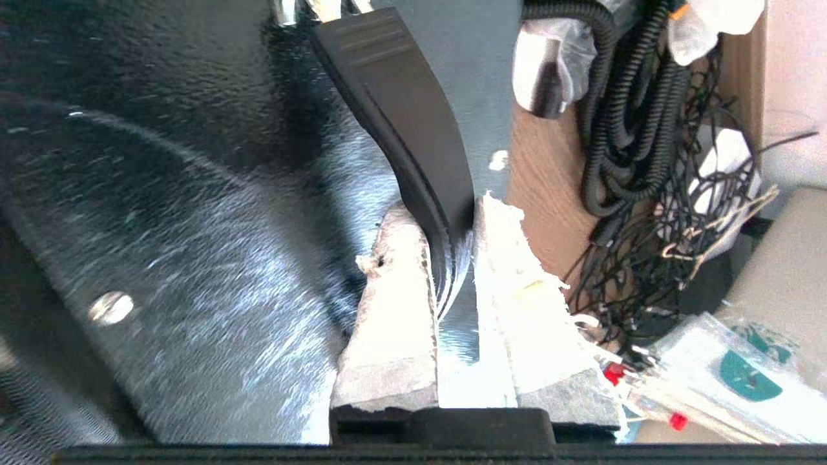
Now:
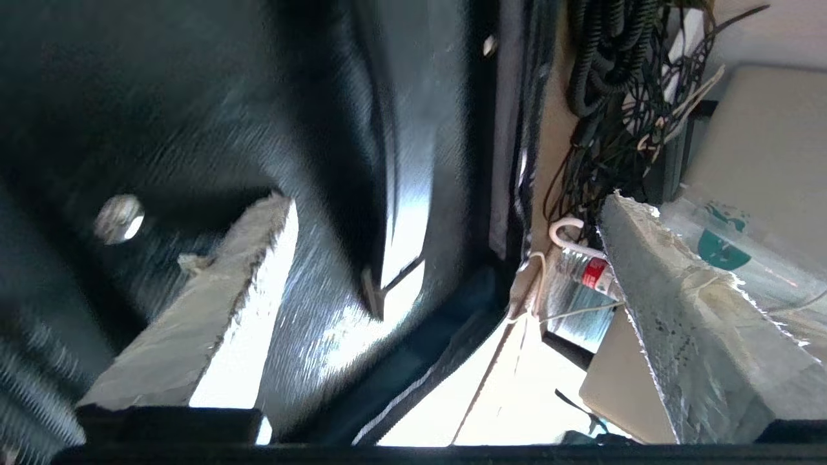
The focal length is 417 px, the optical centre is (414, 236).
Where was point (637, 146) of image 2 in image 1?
[662, 253]
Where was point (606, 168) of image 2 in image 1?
[634, 271]
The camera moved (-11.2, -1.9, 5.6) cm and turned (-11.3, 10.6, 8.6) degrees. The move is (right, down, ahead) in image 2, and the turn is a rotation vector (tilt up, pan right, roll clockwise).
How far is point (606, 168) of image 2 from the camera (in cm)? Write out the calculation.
Match in image 1: (634, 271)
Lens distortion: small
Corrected for the turn = (634, 271) rotated by (11.3, -10.6, -8.6) degrees = (541, 163)
Parallax in x = 541 - 606 = -65 px
Pixels from centre = 541 - 414 = 127 px
Depth = (focal length * move right - pixels from centre * move ahead) / parallax = (417 * (-11.2) - 127 * 5.6) / (-65) = (-4670.4 - 711.2) / (-65) = -5381.6 / (-65) = 82.8 cm
